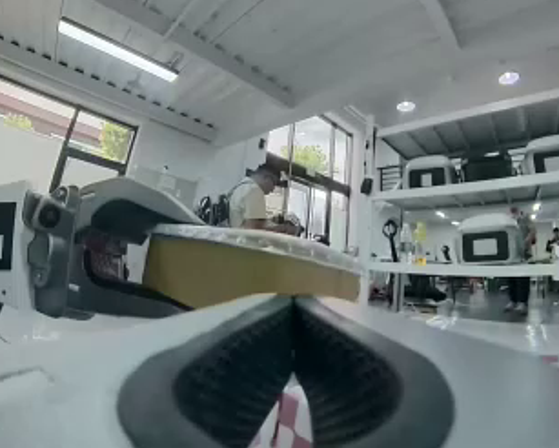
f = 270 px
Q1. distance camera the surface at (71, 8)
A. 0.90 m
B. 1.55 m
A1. B

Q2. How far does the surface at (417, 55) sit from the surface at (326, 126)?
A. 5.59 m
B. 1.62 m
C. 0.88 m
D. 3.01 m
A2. D

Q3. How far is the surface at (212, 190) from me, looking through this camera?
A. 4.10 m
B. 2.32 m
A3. A

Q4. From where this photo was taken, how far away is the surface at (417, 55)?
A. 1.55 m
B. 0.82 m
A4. A

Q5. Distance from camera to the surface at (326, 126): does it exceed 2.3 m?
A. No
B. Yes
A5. B

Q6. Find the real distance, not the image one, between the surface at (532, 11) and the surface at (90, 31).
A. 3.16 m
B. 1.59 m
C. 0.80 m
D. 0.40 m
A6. A

